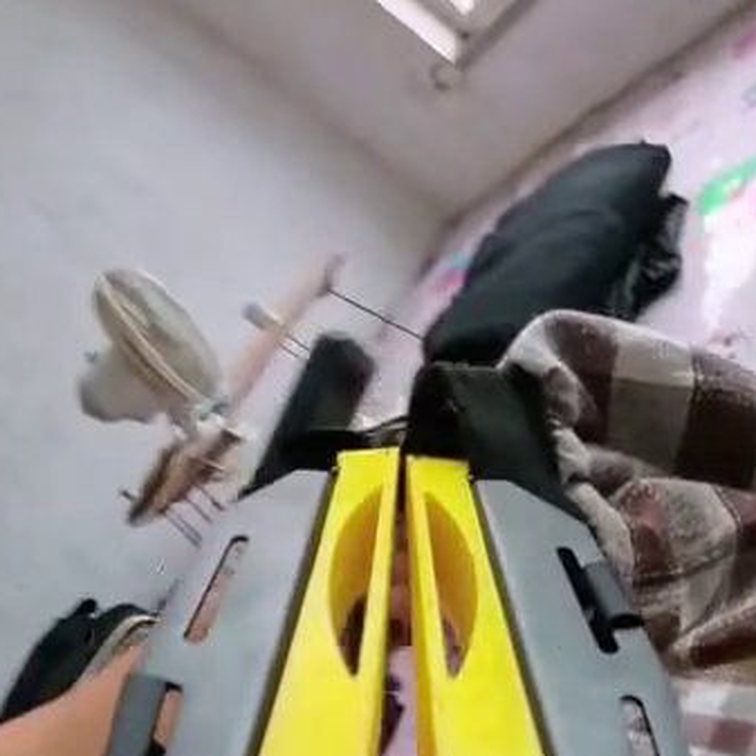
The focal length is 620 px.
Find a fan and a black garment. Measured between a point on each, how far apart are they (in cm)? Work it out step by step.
Fan: at (160, 360), depth ≈ 88.3 cm
Black garment: at (602, 232), depth ≈ 88.0 cm
Offset in the image plane ≈ 68.8 cm
Depth offset = 88.3 − 88.0 = 0.3 cm
Total distance = √(offset in the image plane² + depth offset²) = √(68.8² + 0.3²) = 68.8 cm
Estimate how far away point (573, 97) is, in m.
1.745
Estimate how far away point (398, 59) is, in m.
1.876
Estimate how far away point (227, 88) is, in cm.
198.5
